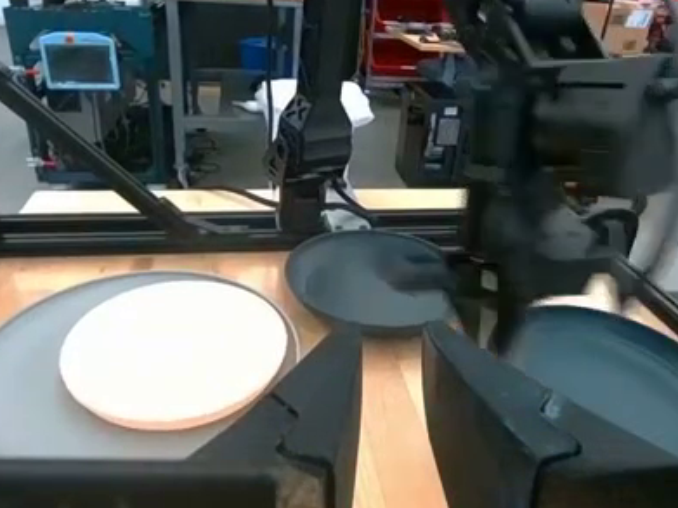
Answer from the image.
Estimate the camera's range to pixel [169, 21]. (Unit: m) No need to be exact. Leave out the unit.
2.2
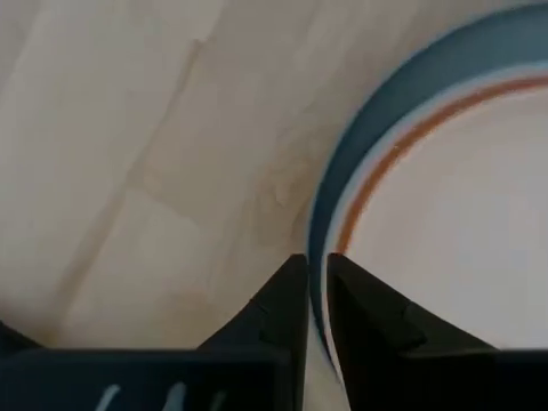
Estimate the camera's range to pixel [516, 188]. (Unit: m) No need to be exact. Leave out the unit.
0.2
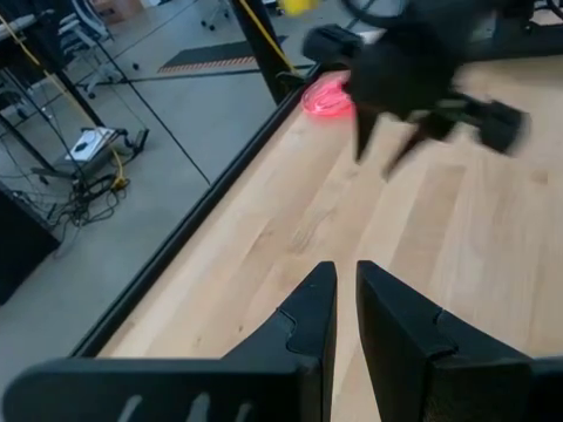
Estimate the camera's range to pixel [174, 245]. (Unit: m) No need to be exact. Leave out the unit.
0.6
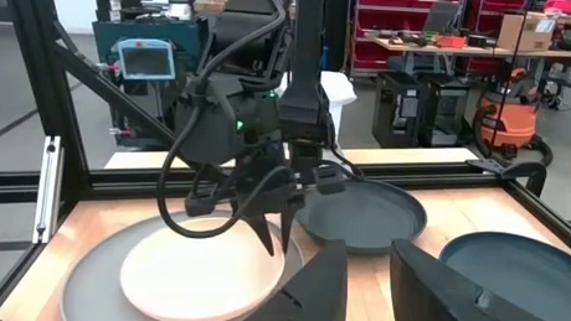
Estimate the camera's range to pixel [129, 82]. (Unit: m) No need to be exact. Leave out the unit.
2.3
